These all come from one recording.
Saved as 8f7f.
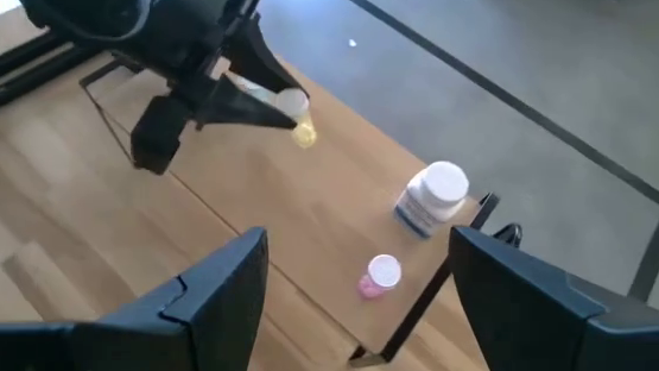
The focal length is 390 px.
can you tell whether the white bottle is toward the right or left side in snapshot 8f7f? Right.
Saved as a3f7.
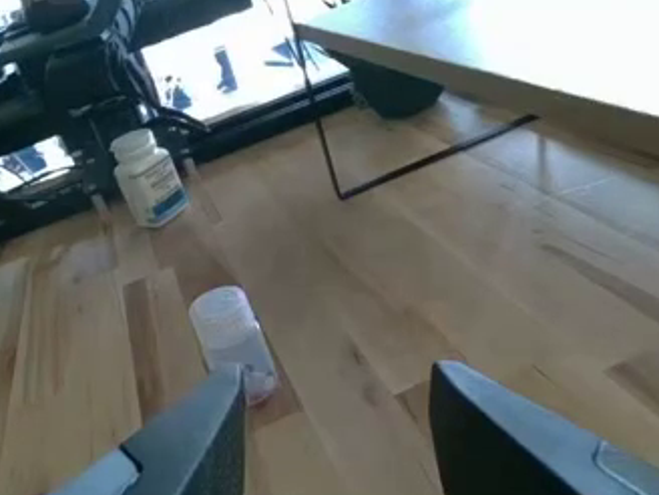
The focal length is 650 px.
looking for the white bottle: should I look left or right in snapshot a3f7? Left.
